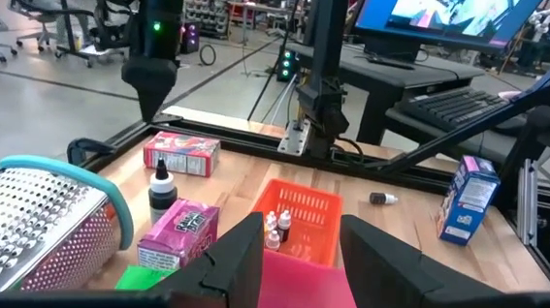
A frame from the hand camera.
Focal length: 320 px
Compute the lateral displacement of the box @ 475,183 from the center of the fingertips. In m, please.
Right: 0.28 m

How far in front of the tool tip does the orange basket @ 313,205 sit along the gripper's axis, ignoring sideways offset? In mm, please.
334 mm

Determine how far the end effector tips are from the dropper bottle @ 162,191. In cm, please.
30 cm

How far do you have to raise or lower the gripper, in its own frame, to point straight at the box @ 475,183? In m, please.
Down: 0.11 m

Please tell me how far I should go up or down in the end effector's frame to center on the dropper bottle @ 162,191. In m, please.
Down: 0.09 m

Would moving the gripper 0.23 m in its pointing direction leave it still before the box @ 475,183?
Yes

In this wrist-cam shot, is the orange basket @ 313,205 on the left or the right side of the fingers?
Right

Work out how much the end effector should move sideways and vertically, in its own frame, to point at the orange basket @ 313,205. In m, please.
Right: 0.05 m, down: 0.16 m

